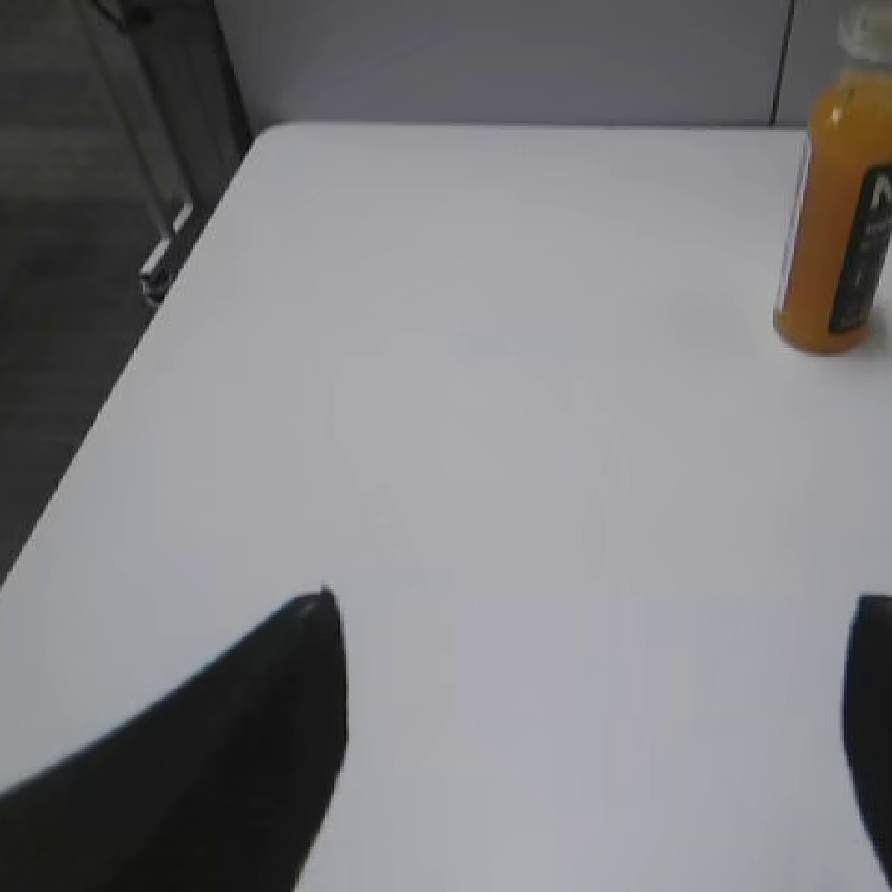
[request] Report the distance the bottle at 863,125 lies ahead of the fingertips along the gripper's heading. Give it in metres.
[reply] 0.311 m
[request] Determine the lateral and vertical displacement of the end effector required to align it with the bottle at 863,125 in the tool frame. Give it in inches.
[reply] 4.6 in right, 2.1 in up
